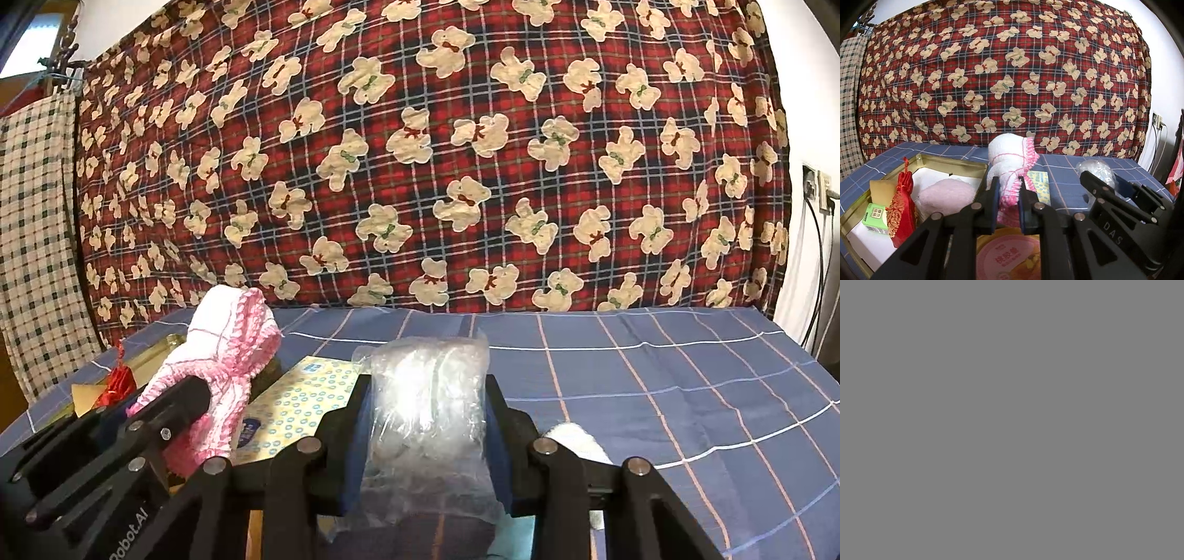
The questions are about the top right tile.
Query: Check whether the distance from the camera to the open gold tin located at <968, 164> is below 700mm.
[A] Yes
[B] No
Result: A
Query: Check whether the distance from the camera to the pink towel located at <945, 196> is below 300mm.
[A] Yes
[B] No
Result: A
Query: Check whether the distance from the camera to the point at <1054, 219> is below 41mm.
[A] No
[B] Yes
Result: A
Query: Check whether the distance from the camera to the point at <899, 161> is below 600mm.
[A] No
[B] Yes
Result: B
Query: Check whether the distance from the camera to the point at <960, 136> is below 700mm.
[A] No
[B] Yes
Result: B
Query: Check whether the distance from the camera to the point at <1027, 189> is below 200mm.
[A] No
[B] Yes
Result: B
